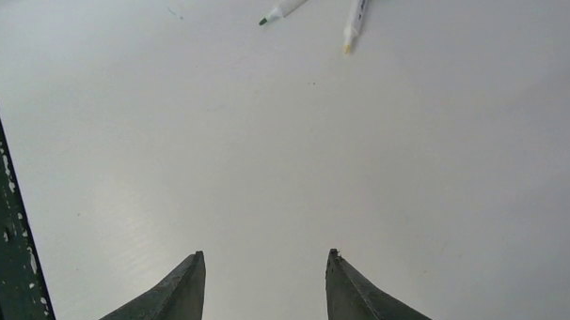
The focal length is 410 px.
How far to go forward till I'm level with the white pen seen at (x=285, y=10)?
A) 123.3 centimeters B) 28.3 centimeters C) 46.2 centimeters D) 75.5 centimeters
Answer: B
sideways move needed to align with the white pen seen at (x=285, y=10)?
Answer: 1.5 centimeters right
